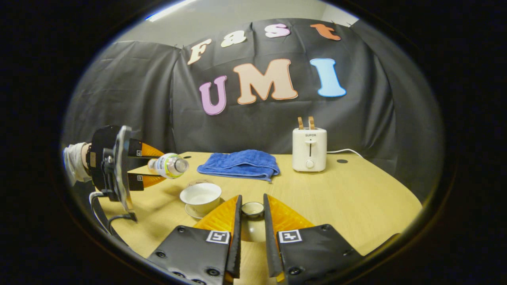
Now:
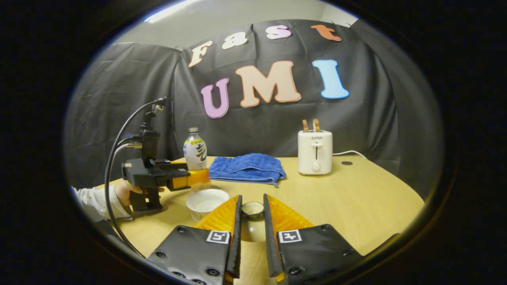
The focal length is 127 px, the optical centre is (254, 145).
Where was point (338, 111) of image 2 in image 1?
[335, 110]
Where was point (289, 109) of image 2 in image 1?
[285, 106]
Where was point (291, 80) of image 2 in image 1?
[288, 78]
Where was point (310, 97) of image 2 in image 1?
[306, 95]
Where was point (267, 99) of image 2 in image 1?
[263, 97]
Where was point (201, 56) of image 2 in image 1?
[200, 54]
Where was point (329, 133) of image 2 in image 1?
[324, 131]
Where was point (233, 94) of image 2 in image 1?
[230, 91]
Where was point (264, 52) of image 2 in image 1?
[262, 51]
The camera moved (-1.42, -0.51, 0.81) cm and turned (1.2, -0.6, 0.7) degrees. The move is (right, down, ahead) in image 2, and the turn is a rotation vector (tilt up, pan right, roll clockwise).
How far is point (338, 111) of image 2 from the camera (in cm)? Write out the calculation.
In image 1: (335, 110)
Lens distortion: too large to triangulate
Estimated depth: about 50.6 cm
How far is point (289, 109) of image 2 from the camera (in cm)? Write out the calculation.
In image 1: (285, 106)
Lens distortion: too large to triangulate
Estimated depth: about 63.9 cm
